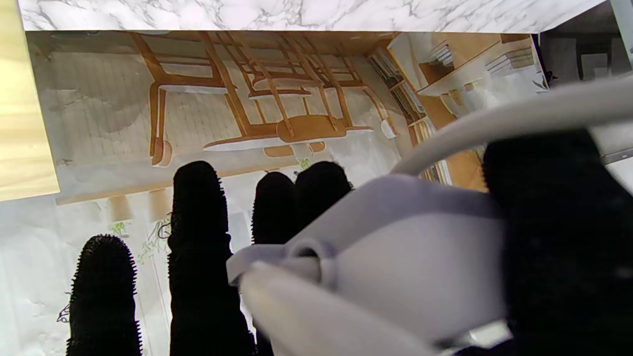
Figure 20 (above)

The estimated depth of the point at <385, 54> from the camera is 1042 mm.
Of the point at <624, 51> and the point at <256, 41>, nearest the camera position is the point at <256, 41>.
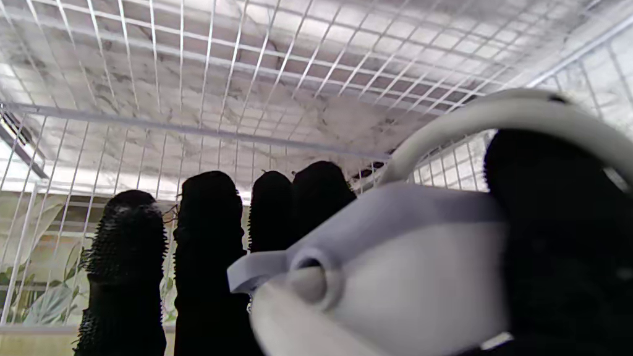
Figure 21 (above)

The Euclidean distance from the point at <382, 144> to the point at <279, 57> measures 154 mm.
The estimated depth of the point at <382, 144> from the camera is 334 mm.
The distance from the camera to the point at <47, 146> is 323 mm.
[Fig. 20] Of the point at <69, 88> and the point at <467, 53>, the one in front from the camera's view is the point at <69, 88>.
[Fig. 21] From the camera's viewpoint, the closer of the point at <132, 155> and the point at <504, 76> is the point at <504, 76>.
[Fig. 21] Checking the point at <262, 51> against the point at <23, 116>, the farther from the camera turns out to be the point at <23, 116>.
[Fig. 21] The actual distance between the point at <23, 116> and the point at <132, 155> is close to 99 mm.
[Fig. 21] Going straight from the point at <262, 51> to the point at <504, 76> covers 167 mm.
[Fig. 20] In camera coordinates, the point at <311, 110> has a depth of 771 mm.
